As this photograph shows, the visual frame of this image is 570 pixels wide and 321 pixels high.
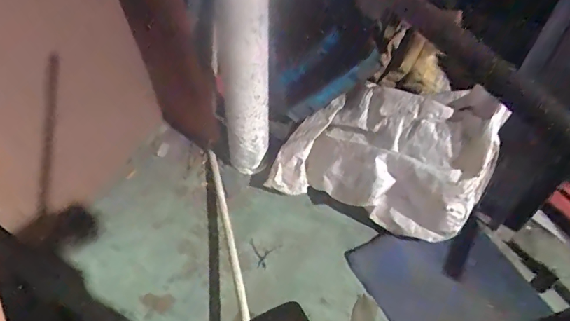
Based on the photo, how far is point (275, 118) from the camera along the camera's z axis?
1.256 meters

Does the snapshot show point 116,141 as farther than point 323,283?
Yes

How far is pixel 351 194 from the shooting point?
1.144 m

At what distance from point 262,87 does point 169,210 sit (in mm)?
451

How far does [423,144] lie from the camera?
1061mm

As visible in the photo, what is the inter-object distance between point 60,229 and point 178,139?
1.370 feet

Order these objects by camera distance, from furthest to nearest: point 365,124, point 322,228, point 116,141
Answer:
1. point 116,141
2. point 322,228
3. point 365,124

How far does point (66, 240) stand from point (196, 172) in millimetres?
380

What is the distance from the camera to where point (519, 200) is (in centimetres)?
117.6

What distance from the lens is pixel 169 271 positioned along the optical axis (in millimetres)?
1128

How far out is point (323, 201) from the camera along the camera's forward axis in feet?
4.197

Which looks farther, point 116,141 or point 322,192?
point 116,141

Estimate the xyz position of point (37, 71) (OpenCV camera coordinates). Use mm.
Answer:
(-568, -203, 1033)

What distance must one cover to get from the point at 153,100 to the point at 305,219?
584mm

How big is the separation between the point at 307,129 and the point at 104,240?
593 mm

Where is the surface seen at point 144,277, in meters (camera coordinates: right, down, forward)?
(-0.347, 0.288, 1.112)

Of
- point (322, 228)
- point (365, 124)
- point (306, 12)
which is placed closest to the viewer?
point (306, 12)

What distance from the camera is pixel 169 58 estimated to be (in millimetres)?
1338

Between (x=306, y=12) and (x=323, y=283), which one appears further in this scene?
(x=323, y=283)

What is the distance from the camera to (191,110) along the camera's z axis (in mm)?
1370

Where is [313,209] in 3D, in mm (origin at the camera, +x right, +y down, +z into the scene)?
(79, 135, 1247)

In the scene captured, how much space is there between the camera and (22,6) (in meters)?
0.974

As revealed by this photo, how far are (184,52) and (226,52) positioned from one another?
11.98 inches
